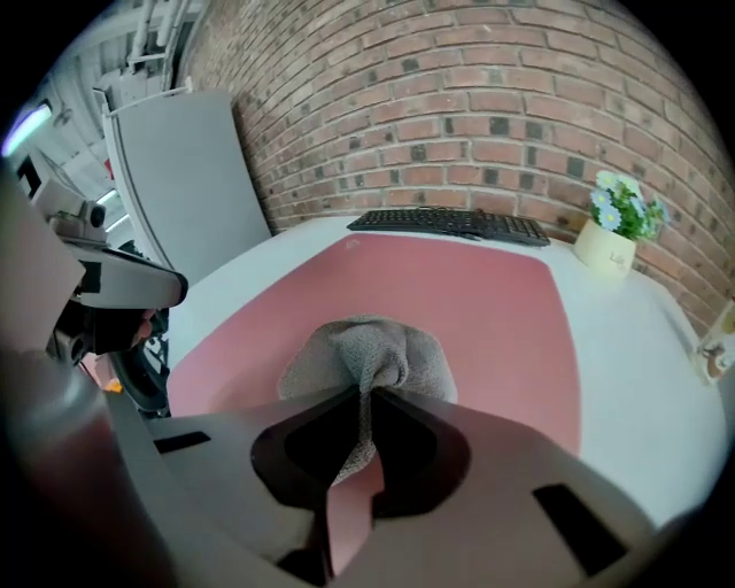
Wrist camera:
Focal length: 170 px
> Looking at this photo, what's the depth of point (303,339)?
17.0 centimeters
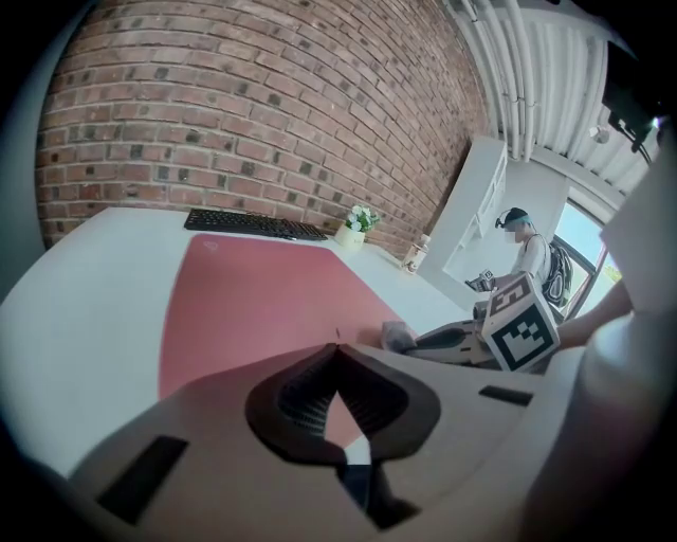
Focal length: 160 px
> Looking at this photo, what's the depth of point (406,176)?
80.3 centimeters
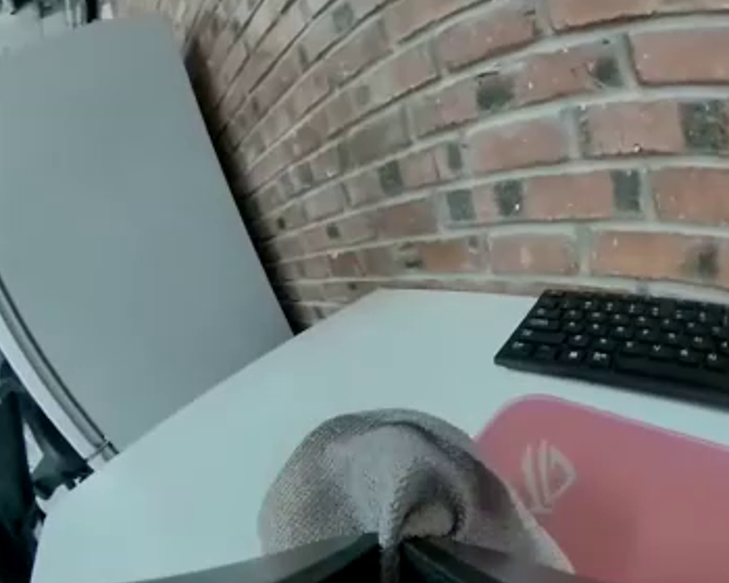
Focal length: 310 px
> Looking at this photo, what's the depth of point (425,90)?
35.3 centimeters
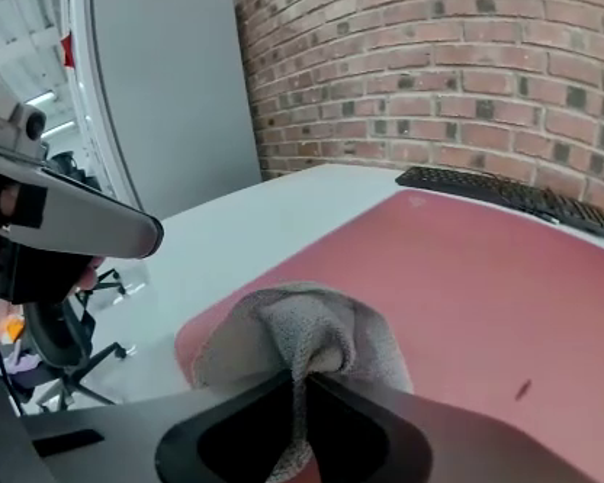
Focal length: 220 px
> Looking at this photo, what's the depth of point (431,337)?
13.0 centimeters
